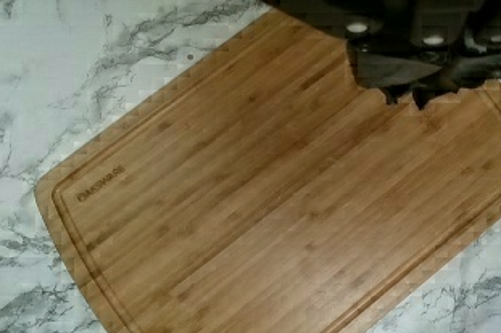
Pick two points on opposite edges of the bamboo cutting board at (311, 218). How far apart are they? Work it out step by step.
Real size ≈ 29.2 cm
Edges: (196, 65), (384, 314)
Size in pixels = √((384 - 196)² + (314 - 65)²) = 312 px
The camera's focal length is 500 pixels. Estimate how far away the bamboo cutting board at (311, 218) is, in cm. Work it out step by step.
Distance = focal length · real size / size in pixels = 500 · 29.2 / 312 = 46.8 cm
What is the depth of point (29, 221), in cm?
45.8
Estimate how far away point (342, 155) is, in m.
0.461
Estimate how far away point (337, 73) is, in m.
0.476
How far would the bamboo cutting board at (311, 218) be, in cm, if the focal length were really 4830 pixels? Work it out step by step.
Distance = focal length · real size / size in pixels = 4830 · 29.2 / 312 = 452.0 cm
